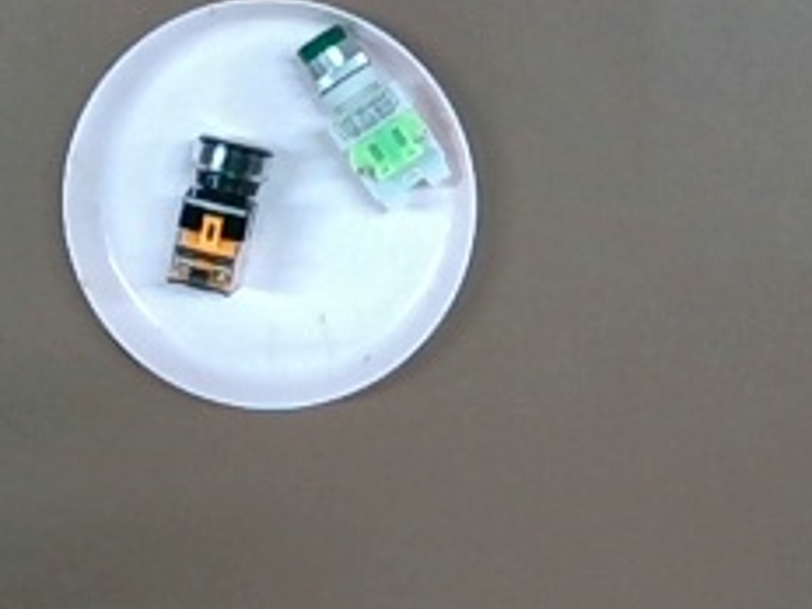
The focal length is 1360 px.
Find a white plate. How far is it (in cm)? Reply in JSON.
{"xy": [348, 278], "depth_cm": 62.4}
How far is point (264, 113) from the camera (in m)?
0.618
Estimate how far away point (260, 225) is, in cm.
62.3
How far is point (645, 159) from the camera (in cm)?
61.8
